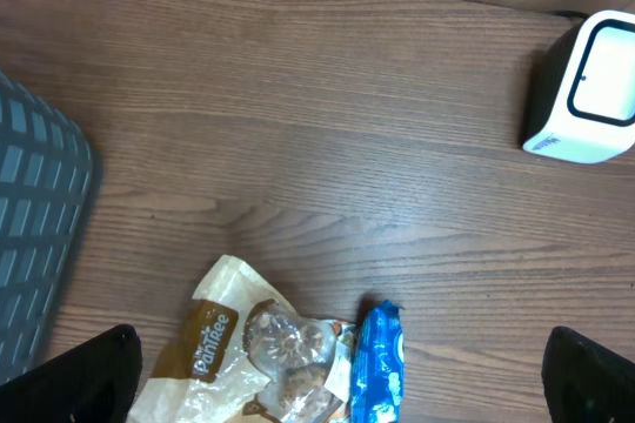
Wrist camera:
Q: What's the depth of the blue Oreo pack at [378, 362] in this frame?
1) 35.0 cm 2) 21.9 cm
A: 1)
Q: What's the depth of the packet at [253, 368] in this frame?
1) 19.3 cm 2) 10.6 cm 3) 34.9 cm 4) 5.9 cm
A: 3)
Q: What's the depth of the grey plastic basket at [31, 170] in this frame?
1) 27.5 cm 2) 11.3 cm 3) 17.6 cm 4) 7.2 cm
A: 1)
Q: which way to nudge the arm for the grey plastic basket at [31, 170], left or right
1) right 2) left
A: 2)
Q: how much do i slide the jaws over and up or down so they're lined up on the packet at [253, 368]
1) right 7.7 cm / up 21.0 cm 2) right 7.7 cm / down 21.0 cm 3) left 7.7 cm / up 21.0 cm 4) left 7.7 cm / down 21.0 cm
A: 4)
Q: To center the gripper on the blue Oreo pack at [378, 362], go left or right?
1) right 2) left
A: 1)
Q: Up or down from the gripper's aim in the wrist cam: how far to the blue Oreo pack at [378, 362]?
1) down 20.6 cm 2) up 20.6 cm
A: 1)
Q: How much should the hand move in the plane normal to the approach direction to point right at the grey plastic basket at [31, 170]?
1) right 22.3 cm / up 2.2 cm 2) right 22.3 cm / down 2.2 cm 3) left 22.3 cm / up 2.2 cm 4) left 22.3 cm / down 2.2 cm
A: 4)
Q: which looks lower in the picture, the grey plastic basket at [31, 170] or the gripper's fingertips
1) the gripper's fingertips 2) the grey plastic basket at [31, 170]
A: 1)
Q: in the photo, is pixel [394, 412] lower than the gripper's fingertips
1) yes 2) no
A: 1)
